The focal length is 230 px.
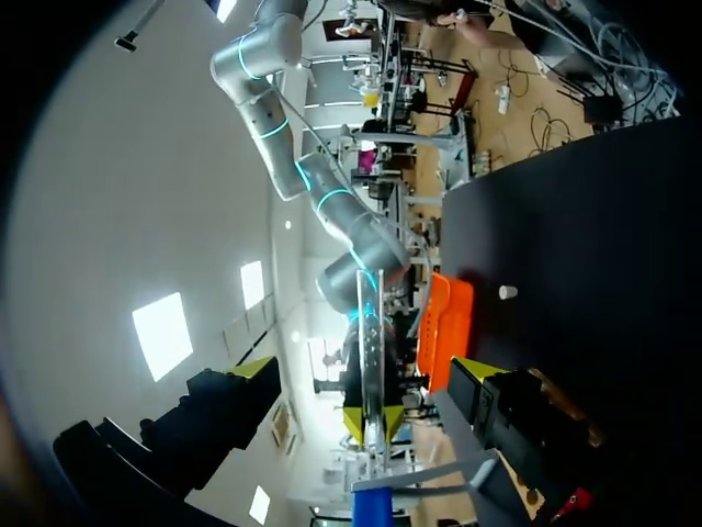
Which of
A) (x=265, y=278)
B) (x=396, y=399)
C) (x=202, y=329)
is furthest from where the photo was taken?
(x=265, y=278)

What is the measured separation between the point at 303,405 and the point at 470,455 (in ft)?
17.661

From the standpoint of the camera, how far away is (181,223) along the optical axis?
163.0cm

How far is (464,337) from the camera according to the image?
497 millimetres

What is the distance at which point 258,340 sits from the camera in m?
3.218

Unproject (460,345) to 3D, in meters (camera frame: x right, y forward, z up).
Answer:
(0.229, 0.497, -0.165)

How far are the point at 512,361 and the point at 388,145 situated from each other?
183.22 inches

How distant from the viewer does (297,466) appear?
3.574 m

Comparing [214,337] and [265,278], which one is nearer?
[214,337]

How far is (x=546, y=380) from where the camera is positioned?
21.7 centimetres

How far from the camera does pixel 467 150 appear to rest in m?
1.724

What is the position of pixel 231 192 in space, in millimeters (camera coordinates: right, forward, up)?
(-1648, 2479, 1040)

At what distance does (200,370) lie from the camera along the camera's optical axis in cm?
178.2

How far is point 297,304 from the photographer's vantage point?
500.2cm

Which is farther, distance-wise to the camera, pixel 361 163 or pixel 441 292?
pixel 361 163

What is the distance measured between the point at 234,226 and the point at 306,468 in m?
4.778

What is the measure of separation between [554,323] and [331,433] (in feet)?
18.780

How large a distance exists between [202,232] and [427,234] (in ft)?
8.317

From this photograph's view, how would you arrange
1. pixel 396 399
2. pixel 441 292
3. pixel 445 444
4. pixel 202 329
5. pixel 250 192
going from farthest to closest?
pixel 250 192
pixel 445 444
pixel 202 329
pixel 441 292
pixel 396 399

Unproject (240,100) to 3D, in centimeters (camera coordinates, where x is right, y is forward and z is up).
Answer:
(-26.0, 34.0, 37.2)

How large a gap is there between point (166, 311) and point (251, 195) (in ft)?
7.210

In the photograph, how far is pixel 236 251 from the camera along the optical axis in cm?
269.7
